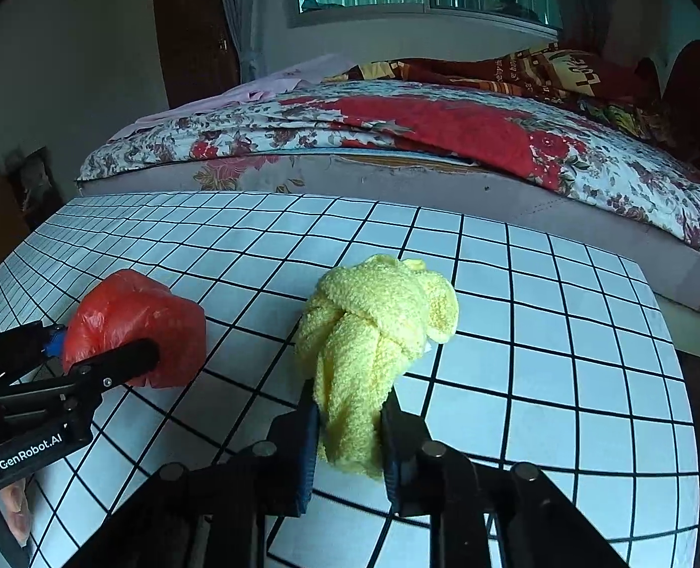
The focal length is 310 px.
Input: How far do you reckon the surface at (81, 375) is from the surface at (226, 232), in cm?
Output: approx. 23.1 cm
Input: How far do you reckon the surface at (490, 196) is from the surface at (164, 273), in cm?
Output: approx. 35.2 cm
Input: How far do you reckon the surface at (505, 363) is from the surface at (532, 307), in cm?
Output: approx. 5.8 cm
